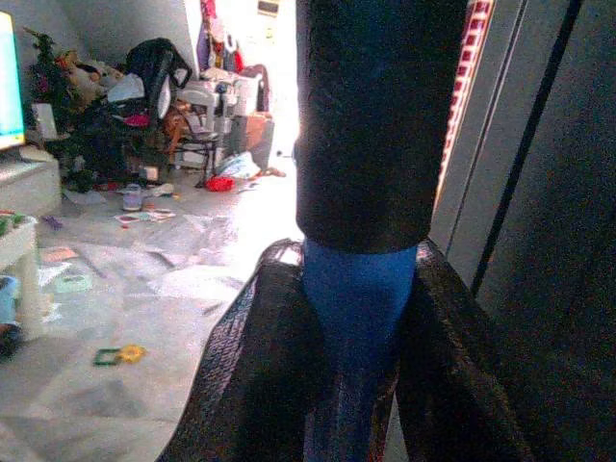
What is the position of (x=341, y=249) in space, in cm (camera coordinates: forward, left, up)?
(6.2, -0.5, -0.4)

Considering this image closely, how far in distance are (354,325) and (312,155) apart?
30 millimetres

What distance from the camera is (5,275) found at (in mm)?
1240

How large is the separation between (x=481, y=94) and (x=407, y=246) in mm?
552

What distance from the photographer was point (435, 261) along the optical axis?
0.247 ft

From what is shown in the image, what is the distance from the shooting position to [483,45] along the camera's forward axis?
51.2 centimetres

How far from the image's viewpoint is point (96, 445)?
3.071ft

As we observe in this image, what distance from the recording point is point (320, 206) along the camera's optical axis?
0.061 m

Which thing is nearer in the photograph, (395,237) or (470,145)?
(395,237)

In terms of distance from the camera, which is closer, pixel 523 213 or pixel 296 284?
pixel 296 284

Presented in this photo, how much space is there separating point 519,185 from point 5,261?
4.001 ft

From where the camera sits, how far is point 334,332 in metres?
0.069

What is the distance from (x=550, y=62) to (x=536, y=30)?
0.044 meters

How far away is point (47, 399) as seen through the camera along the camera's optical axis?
1034mm

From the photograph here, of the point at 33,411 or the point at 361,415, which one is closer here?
the point at 361,415

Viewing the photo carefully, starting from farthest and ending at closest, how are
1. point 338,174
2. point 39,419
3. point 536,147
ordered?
point 39,419 > point 536,147 > point 338,174

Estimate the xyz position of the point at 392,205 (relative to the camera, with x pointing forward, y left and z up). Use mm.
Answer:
(59, -13, 3)

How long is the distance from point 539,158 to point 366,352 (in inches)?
22.96

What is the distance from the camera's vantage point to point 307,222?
0.064 m

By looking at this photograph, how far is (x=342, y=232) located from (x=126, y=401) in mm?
1226

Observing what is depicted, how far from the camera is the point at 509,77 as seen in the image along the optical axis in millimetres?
523

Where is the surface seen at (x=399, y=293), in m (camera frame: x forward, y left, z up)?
(0.067, -0.016, -0.011)

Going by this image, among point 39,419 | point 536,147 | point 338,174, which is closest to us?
point 338,174
